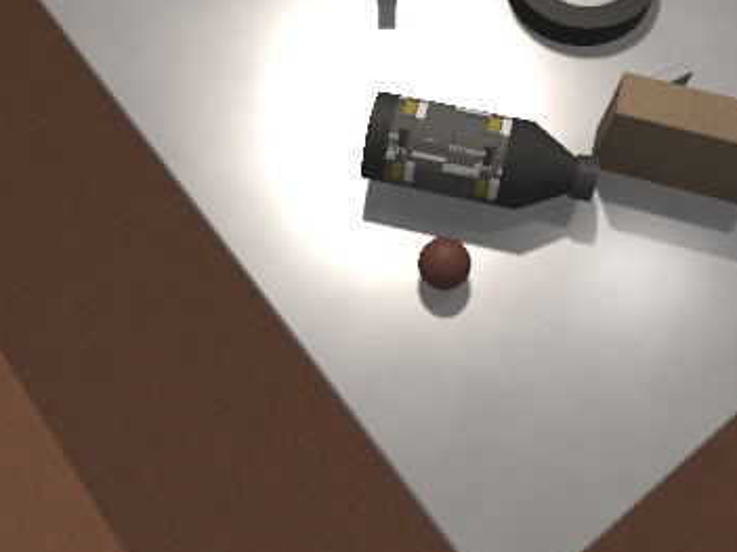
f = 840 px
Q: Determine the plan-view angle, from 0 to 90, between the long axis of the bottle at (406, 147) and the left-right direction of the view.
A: ~14 deg.
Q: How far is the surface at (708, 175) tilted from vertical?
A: ~0 deg.
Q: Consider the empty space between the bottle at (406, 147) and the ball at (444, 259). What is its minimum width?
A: ~2.8 cm.
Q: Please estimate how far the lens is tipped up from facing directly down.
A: ~17 deg.
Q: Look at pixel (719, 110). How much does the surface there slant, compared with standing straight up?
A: ~90 deg.
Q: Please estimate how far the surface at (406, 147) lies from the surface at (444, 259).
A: ~7.4 cm.
